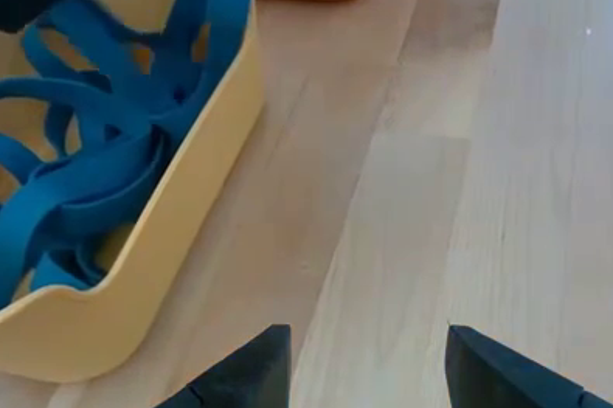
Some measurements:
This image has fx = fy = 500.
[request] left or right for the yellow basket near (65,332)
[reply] left
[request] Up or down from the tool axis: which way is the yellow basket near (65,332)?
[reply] down
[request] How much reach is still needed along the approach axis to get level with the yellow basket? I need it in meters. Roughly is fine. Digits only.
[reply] 0.04
